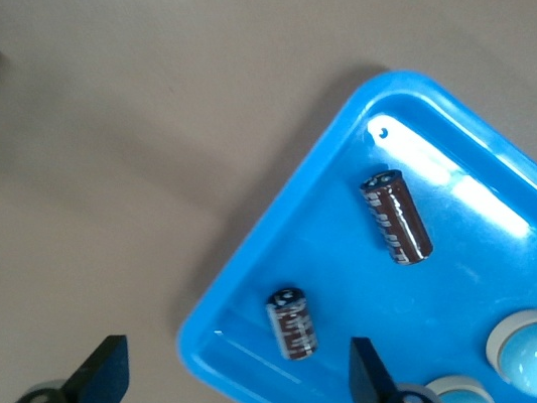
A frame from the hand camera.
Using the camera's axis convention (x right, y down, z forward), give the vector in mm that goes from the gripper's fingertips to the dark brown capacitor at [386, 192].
(90, -74, 87)
